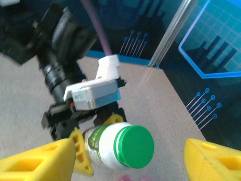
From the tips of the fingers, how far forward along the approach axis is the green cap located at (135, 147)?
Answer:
1.9 in
